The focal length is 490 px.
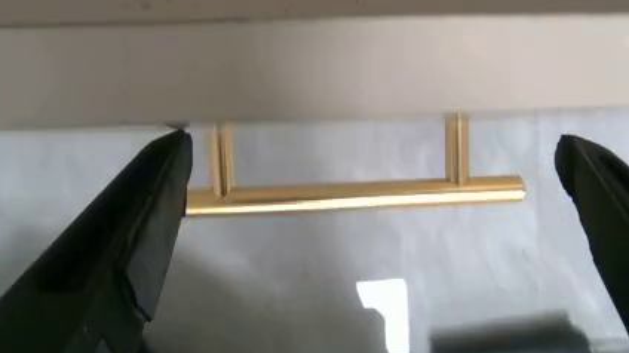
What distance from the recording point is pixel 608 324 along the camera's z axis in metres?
0.627

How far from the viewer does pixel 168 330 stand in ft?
2.196

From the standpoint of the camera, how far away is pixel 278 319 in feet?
2.135

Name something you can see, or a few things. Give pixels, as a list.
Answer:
- handle (350, 195)

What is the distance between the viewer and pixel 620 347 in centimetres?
63.1

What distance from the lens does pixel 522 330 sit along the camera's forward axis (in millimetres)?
627

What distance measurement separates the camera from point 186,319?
0.664m
